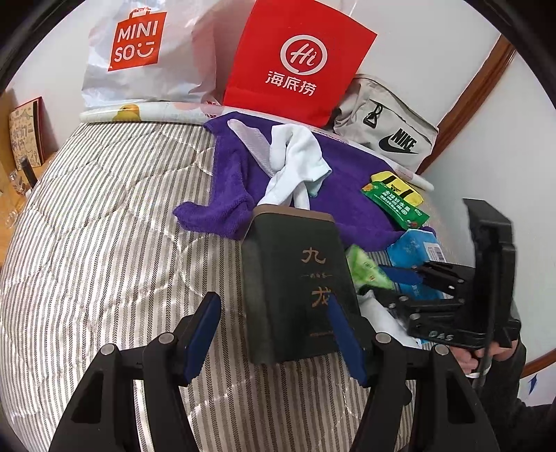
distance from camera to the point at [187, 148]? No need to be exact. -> approximately 27 cm
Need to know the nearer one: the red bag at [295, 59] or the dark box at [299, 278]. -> the dark box
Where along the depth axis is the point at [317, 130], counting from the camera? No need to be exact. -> approximately 35 cm
